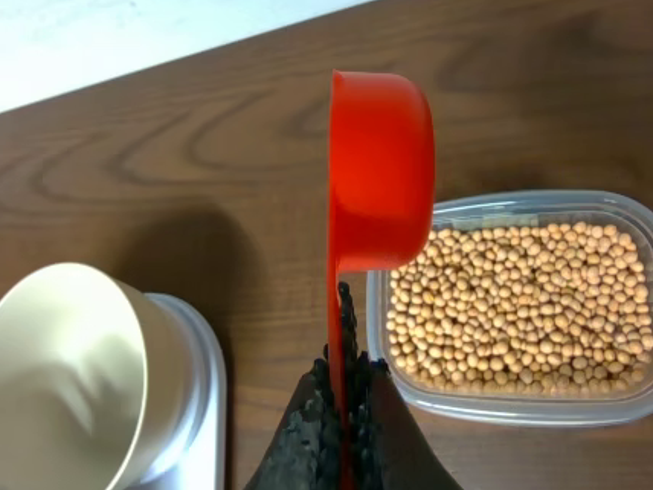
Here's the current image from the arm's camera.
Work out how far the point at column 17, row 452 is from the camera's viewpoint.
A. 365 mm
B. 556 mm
A
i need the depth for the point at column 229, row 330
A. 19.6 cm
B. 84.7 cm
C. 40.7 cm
C
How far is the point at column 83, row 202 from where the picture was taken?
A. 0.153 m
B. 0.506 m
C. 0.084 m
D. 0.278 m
B
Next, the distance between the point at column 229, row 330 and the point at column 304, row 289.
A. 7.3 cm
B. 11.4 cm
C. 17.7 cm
A
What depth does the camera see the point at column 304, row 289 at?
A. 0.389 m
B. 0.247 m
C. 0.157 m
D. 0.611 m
A
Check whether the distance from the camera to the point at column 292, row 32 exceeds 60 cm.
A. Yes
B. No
B
